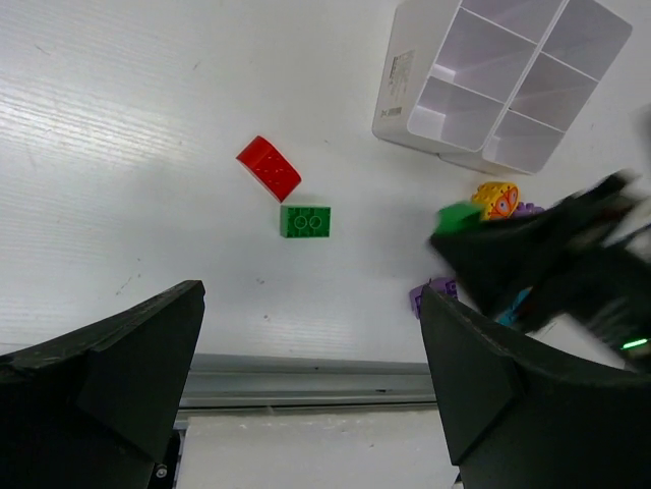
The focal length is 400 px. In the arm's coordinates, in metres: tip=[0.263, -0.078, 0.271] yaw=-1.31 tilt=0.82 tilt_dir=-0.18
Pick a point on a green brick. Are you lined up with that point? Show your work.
Green brick: at (301, 221)
Where the gripper would land if lowered straight down: (207, 225)
Offset right in the image ≈ 0.090 m
Offset up in the image ≈ 0.003 m
Image right, in the arm's axes = (cos(yaw), sin(yaw)) = (cos(-1.31), sin(-1.31)) = (0.258, -0.966)
Image up, in the arm's axes = (-sin(yaw), cos(yaw)) = (0.966, 0.258)
Move = offset right · image right + offset up · image up = 0.090 · (0.258, -0.966) + 0.003 · (0.966, 0.258) = (0.026, -0.086) m
Target = tip + move = (0.263, -0.078) + (0.026, -0.086) = (0.289, -0.164) m
Distance to move = √(0.026² + (-0.086)²) = 0.090 m
Lined up (within 0.02 m)? 0.090 ≥ 0.02, so no
